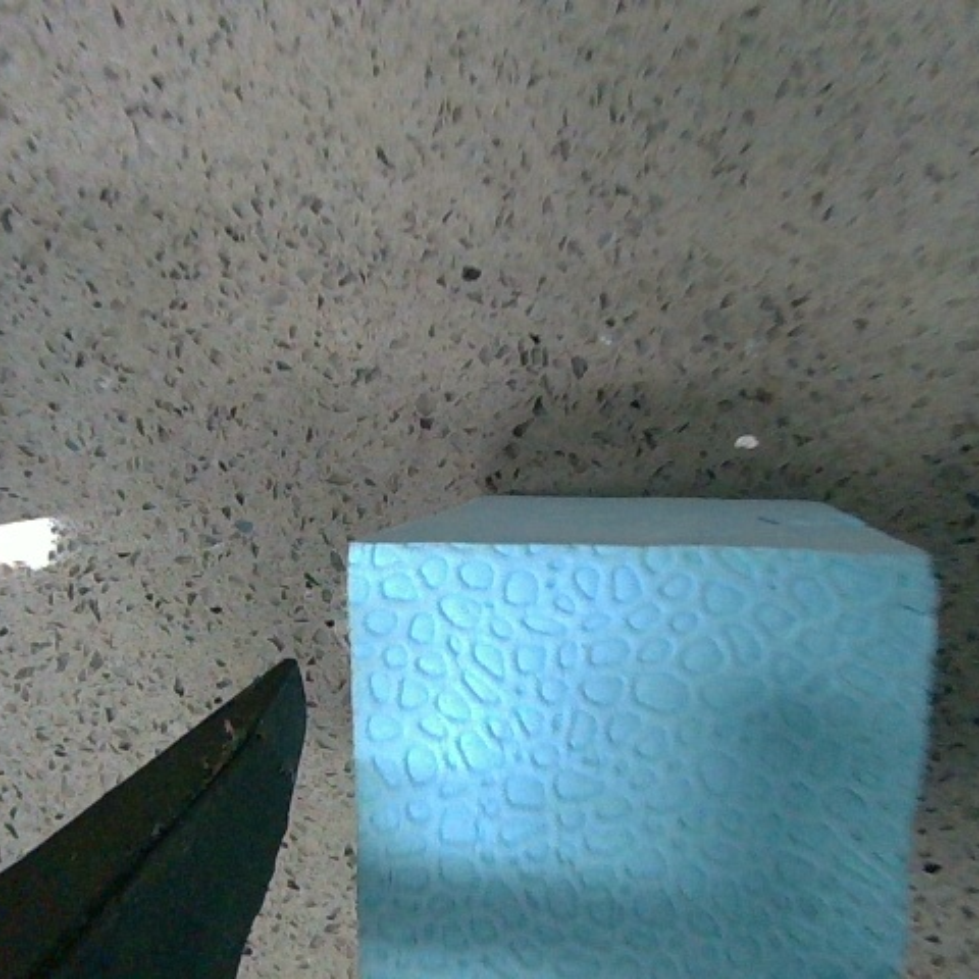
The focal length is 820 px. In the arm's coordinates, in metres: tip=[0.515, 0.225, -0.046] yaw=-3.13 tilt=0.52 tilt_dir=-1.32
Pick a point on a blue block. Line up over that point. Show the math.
Blue block: at (643, 712)
Where the gripper would land: (623, 681)
Offset right in the picture: about 0.003 m
Offset up in the picture: about 0.003 m
Picture right, in the arm's axes = (cos(yaw), sin(yaw)) = (cos(-3.13), sin(-3.13)) = (-1.000, -0.012)
Picture up, in the arm's axes = (-sin(yaw), cos(yaw)) = (0.012, -1.000)
Move = offset right * picture right + offset up * picture up = 0.003 * (-1.000, -0.012) + 0.003 * (0.012, -1.000) = (-0.003, -0.003) m
Goal = tip + move = (0.515, 0.225) + (-0.003, -0.003) = (0.512, 0.222) m
Length of the move = sqrt((-0.003)^2 + (-0.003)^2) = 0.004 m
Already lined up (within 0.02 m)? 0.004 < 0.02, so yes
